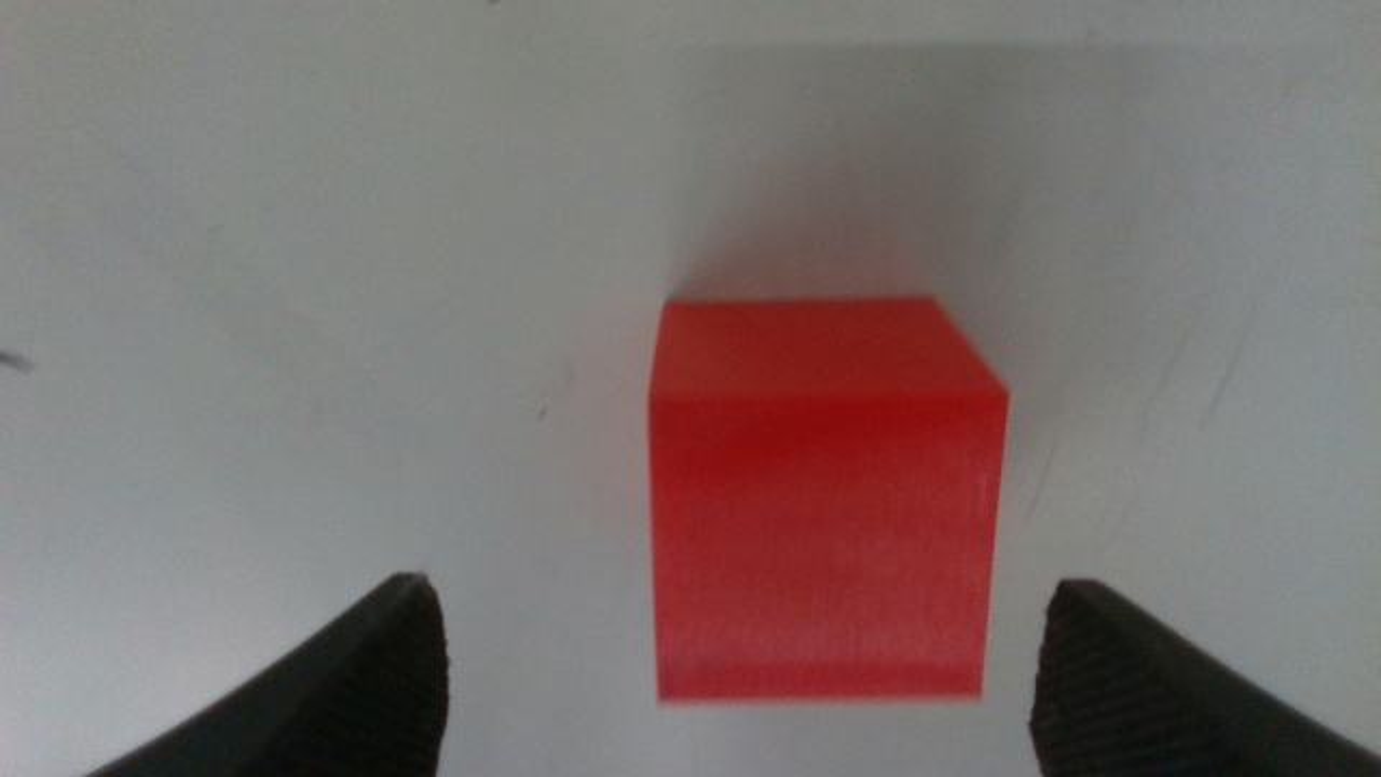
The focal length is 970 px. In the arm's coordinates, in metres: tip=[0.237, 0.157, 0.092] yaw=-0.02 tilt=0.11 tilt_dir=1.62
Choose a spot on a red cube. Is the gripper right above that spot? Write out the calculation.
Red cube: pixel (827, 497)
Where the gripper would land: (732, 600)
Gap right in the image ≈ 0.013 m
Gap up in the image ≈ 0.015 m
Image right, in the arm's axes = (cos(yaw), sin(yaw)) = (cos(-0.02), sin(-0.02)) = (1.000, -0.020)
Image up, in the arm's axes = (-sin(yaw), cos(yaw)) = (0.020, 1.000)
Move = gap right × image right + gap up × image up = 0.013 × (1.000, -0.020) + 0.015 × (0.020, 1.000) = (0.013, 0.015) m
New position = tip + move = (0.237, 0.157) + (0.013, 0.015) = (0.250, 0.172) m
Distance to move = √(0.013² + 0.015²) = 0.01985 m
Lined up (within 0.02 m)? 0.01985 < 0.02, so yes
